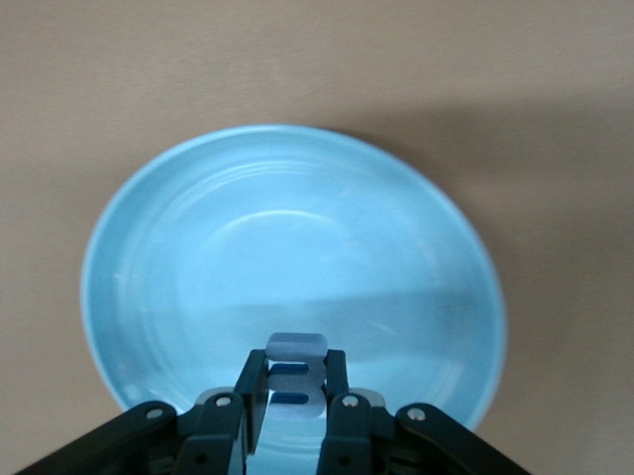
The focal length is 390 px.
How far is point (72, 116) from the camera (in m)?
0.186
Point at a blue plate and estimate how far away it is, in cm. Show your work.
Location: (256, 232)
Edge pixels: (85, 260), (498, 283)
Span in pixels = sqrt((498 - 85)^2 + (283 - 260)^2) = 414 px
True span ≈ 18.4 cm
Depth = focal length * true span / span in pixels = 390 * 18.4 / 414 = 17.3 cm
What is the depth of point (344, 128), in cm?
17.3
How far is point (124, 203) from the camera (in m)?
0.171
